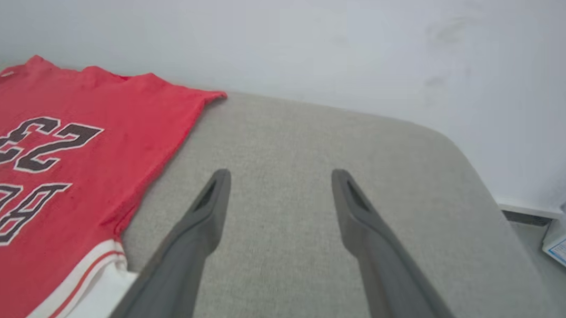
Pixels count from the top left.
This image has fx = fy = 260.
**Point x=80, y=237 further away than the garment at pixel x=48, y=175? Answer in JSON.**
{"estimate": false}

